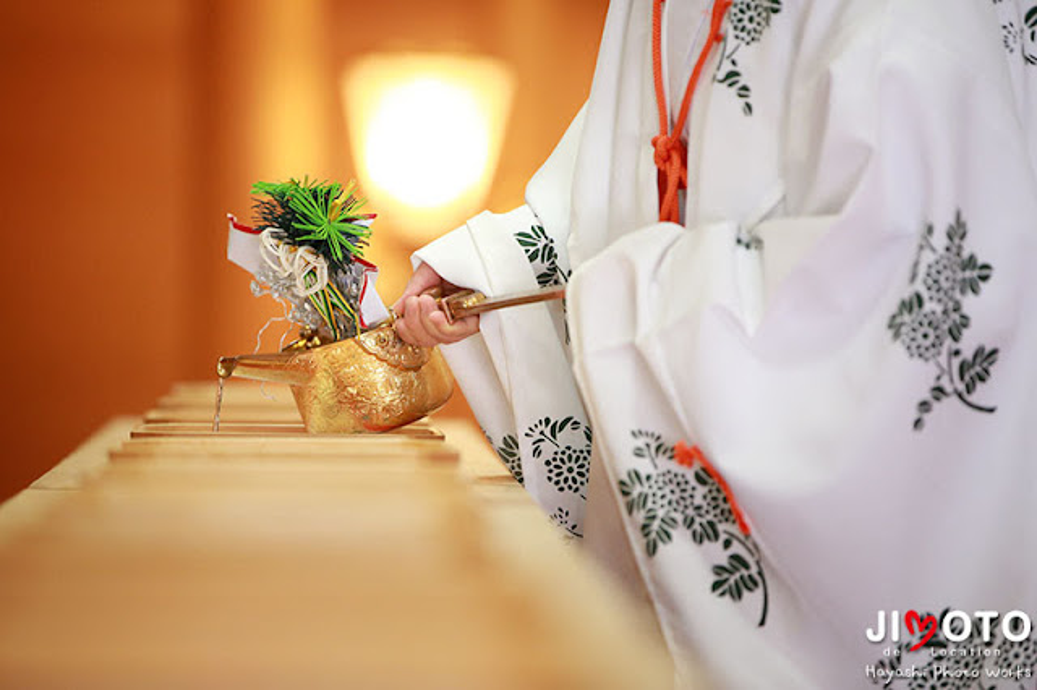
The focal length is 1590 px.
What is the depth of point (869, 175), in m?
1.081
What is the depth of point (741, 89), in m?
1.240
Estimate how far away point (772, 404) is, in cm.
109.5
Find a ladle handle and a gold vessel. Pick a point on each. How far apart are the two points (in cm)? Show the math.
Ladle handle: pixel (493, 303), depth ≈ 136.1 cm
Gold vessel: pixel (354, 381), depth ≈ 139.2 cm
Offset in the image plane ≈ 13.9 cm
Depth offset = 139.2 - 136.1 = 3.1 cm
Total distance = √(offset in the image plane² + depth offset²) = √(13.9² + 3.1²) = 14.2 cm
